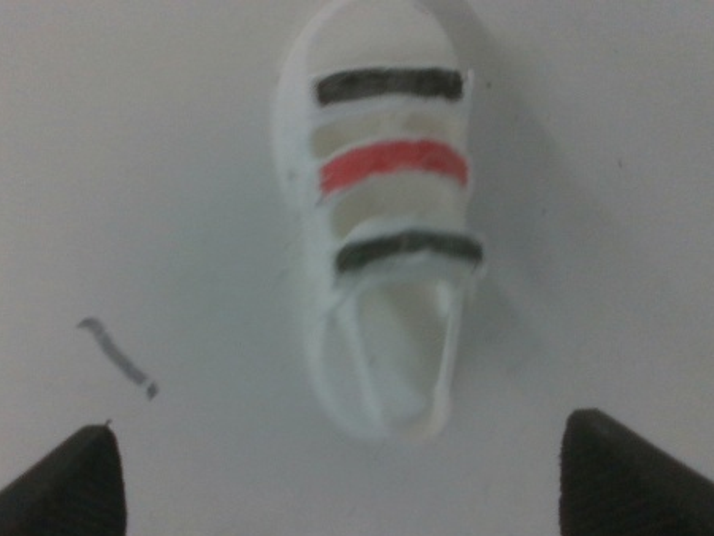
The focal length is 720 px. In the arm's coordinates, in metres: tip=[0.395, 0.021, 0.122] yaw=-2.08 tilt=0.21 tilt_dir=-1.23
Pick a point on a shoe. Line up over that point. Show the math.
Shoe: pixel (387, 238)
Where the gripper would land: (288, 300)
Offset right in the picture ~ 0.024 m
Offset up in the picture ~ 0.024 m
Picture right, in the arm's axes = (cos(yaw), sin(yaw)) = (cos(-2.08), sin(-2.08)) = (-0.487, -0.873)
Picture up, in the arm's axes = (-sin(yaw), cos(yaw)) = (0.873, -0.487)
Move = offset right * picture right + offset up * picture up = 0.024 * (-0.487, -0.873) + 0.024 * (0.873, -0.487) = (0.009, -0.033) m
New position = tip + move = (0.395, 0.021) + (0.009, -0.033) = (0.404, -0.012) m
Distance to move = sqrt(0.009**2 + (-0.033)**2) = 0.034 m
Lined up before the move (within 0.02 m)? 0.034 >= 0.02, so no
